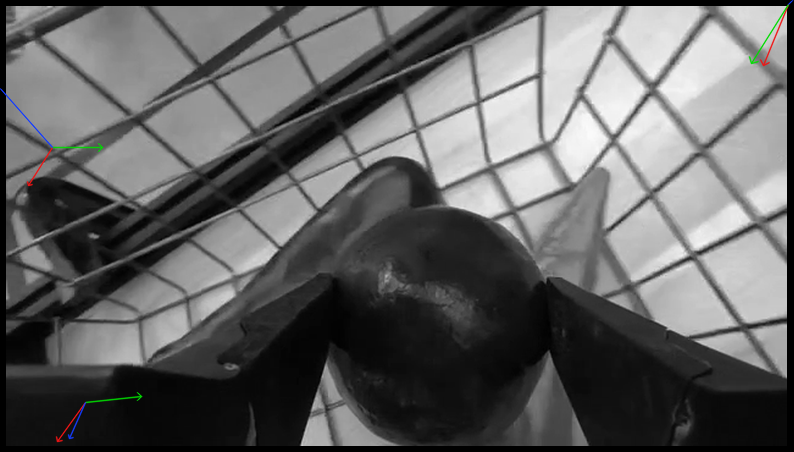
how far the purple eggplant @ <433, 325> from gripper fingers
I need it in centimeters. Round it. Approximately 2 cm.
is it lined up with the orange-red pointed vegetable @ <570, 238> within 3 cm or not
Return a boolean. false
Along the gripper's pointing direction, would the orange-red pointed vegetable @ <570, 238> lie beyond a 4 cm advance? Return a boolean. true
